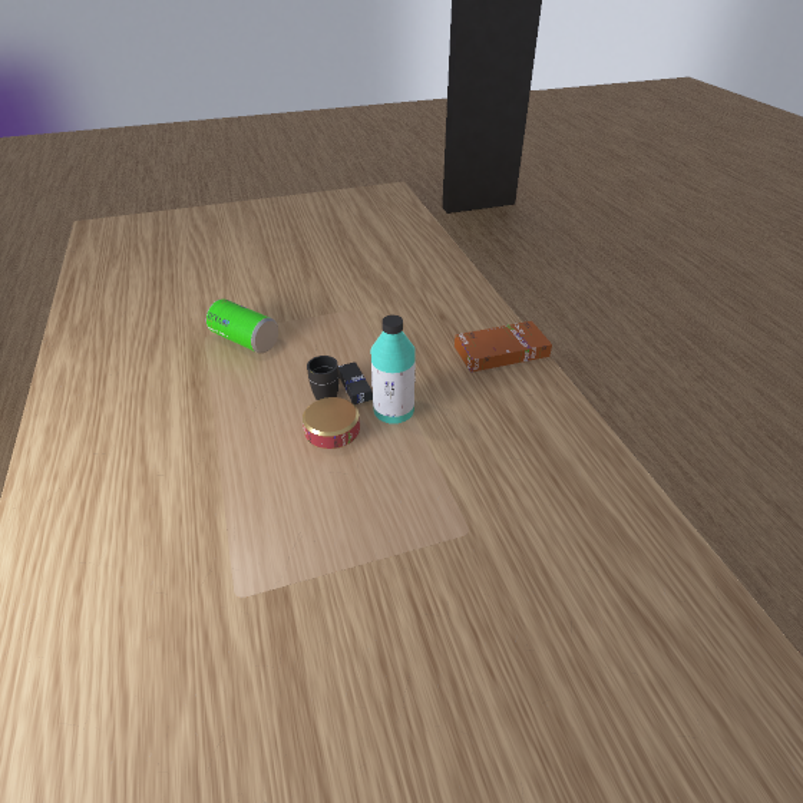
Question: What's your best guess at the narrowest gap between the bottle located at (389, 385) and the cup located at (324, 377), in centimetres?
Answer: 6.1

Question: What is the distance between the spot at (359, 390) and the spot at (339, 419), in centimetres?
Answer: 8.7

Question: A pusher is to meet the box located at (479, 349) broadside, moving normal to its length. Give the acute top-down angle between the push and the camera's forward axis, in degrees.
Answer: 17

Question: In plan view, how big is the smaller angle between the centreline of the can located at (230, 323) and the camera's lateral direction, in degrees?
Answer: 34

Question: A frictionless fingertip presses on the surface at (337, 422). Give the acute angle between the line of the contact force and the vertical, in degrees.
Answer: 1

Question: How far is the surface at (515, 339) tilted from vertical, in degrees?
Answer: 90

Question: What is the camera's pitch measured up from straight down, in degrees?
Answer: 48

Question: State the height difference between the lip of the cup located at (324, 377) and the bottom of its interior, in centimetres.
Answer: 5.4

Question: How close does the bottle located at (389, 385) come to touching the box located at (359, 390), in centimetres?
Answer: 0.9

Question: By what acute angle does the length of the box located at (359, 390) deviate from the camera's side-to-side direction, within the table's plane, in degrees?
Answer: 68

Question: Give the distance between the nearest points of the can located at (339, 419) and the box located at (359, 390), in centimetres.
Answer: 2.3

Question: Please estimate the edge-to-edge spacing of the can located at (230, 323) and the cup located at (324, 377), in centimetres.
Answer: 13.6

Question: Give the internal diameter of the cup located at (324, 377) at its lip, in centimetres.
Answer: 4.3

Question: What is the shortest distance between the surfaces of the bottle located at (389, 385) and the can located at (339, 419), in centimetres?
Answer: 3.1

